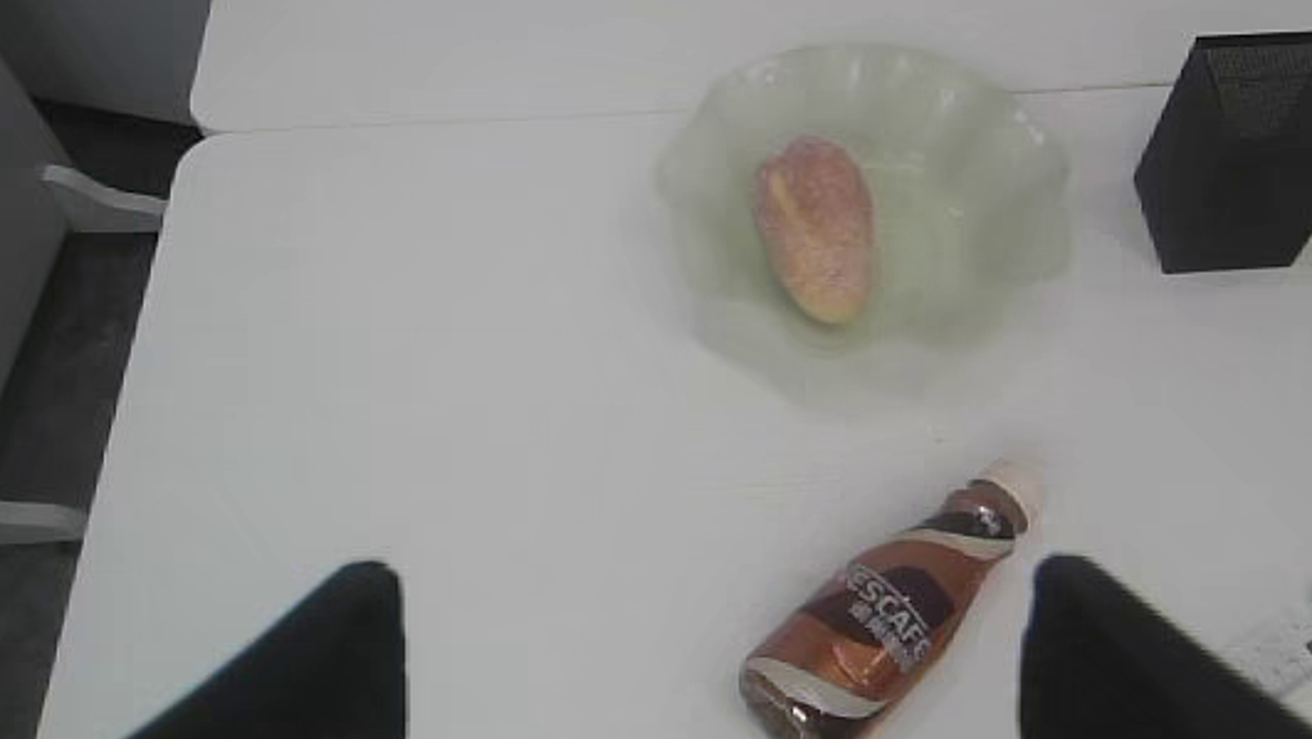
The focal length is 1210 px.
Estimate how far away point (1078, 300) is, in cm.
66.4
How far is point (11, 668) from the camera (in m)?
1.268
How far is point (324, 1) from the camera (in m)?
0.808
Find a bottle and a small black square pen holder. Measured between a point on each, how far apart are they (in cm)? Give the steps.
Bottle: pixel (826, 675), depth ≈ 49.7 cm
Small black square pen holder: pixel (1256, 107), depth ≈ 65.3 cm
Difference in the image plane ≈ 35.7 cm
Depth difference = 65.3 − 49.7 = 15.6 cm
Distance = √(difference in the image plane² + depth difference²) = √(35.7² + 15.6²) = 39.0 cm
